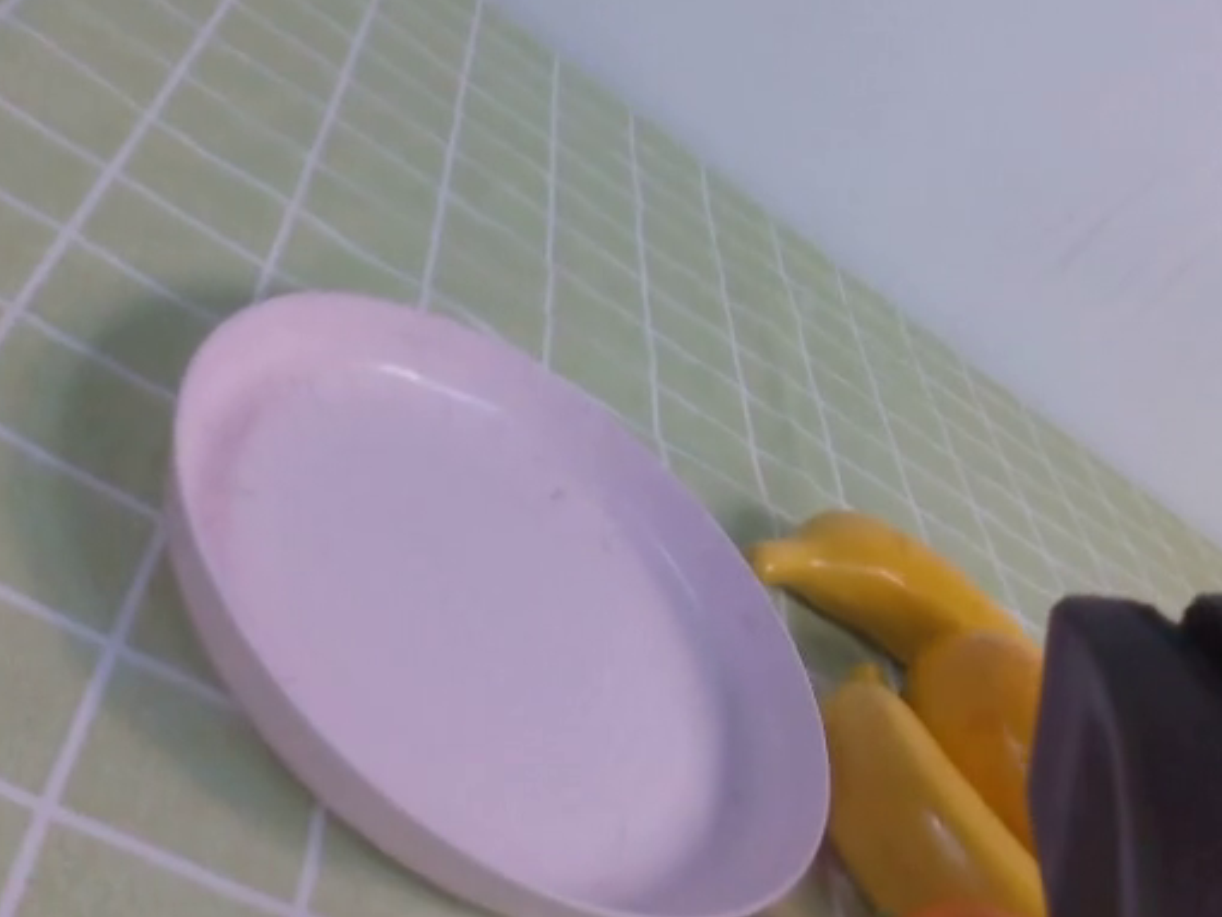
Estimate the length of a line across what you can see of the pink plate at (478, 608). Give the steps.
True size ≈ 17.3 cm
Edge pixels: (201, 343), (765, 906)
Size in pixels = √((765 - 201)² + (906 - 343)²) = 797 px
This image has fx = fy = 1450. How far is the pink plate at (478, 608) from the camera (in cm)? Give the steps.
Distance from the camera = focal length × true size / size in pixels = 1450 × 17.3 / 797 = 31.5 cm
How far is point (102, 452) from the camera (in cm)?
30.5
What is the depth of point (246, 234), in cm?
40.7
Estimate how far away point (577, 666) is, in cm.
35.5
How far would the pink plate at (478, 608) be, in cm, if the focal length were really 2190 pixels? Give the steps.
Distance from the camera = focal length × true size / size in pixels = 2190 × 17.3 / 797 = 47.5 cm
